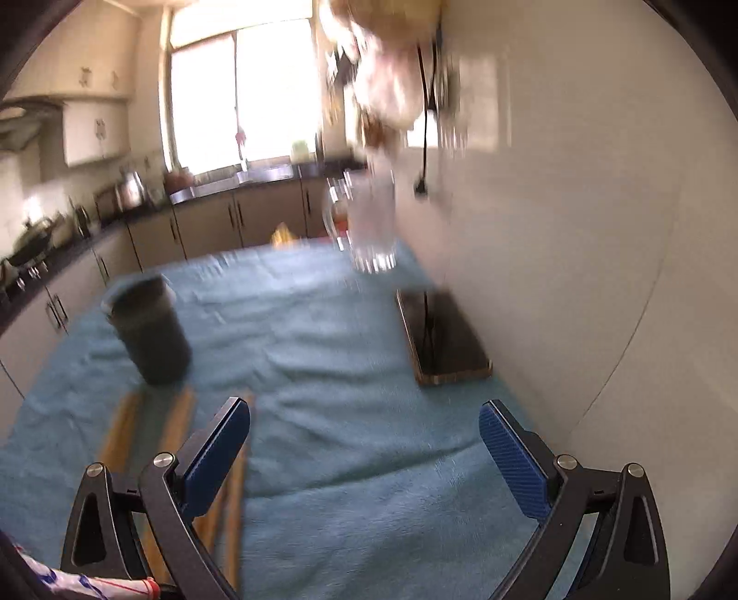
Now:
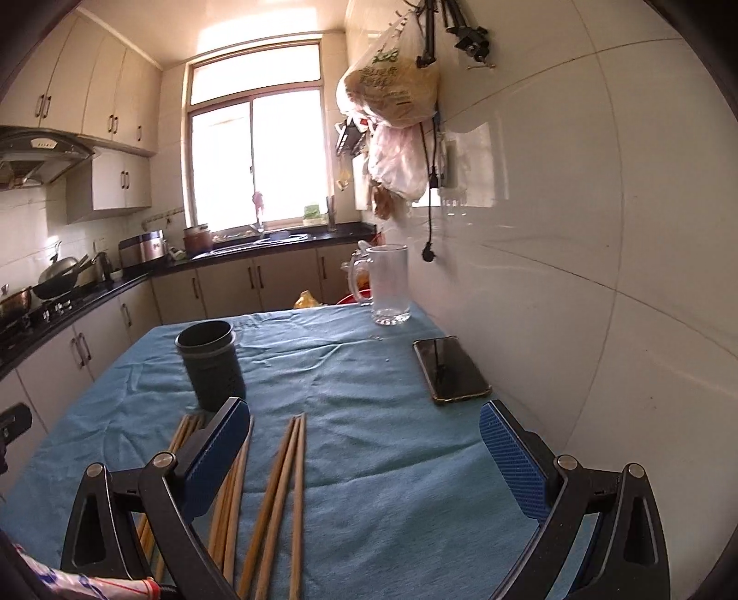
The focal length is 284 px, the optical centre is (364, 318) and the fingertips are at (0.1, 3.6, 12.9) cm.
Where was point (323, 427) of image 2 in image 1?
[273, 412]
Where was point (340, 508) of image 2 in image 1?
[283, 533]
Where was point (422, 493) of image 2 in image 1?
[390, 523]
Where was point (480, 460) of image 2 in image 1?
[472, 475]
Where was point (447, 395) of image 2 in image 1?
[434, 371]
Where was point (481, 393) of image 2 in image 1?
[479, 371]
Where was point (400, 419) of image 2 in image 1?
[371, 404]
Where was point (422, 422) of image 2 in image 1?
[399, 410]
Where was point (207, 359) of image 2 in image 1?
[144, 325]
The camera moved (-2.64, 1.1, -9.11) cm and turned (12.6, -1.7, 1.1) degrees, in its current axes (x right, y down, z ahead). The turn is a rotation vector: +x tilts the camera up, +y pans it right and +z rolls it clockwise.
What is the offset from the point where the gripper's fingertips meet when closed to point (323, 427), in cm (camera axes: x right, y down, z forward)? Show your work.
Match in image 1: (273, 412)
Lens distortion: small
Without the rotation = (273, 412) rotated by (-12.6, 1.7, -1.1) degrees = (276, 489)
Disparity in y = 489 - 427 = 62 px
Pixels from centre = 489 - 318 = 171 px
Depth = (focal length * move down - pixels from centre * move ahead) / disparity = (284 * 1.1 - 171 * (-9.11)) / 62 = (312.4 - (-1557.81)) / 62 = 1870.21 / 62 = 30.2 cm
Right of the camera: about -4.6 cm
Down from the camera: about 12.3 cm
From the fingertips = (right, down, depth) - fingertips = (-4.6, 12.3, 30.2) - (0.1, 3.6, 12.9) = (-4.7, 8.7, 17.3) cm
Between the fingers? no
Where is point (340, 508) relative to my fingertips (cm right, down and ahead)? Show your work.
Match in image 1: (283, 533)
Lens distortion: too large to triangulate
Estimated depth: about 20.3 cm
Right of the camera: about -2.0 cm
Down from the camera: about 16.2 cm
From the fingertips = (right, down, depth) - fingertips = (-2.0, 16.2, 20.3) - (0.1, 3.6, 12.9) = (-2.1, 12.6, 7.4) cm
Between the fingers? no
